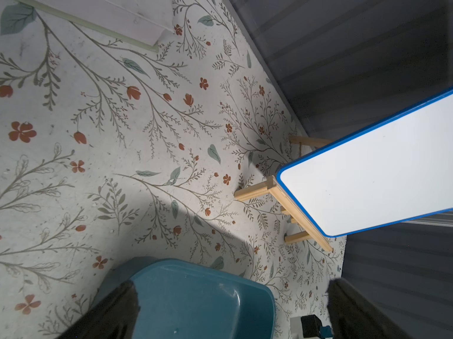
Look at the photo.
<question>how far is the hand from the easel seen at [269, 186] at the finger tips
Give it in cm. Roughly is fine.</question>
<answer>19</answer>
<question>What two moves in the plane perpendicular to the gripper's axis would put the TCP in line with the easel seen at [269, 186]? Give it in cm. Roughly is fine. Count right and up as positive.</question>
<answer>5, -5</answer>
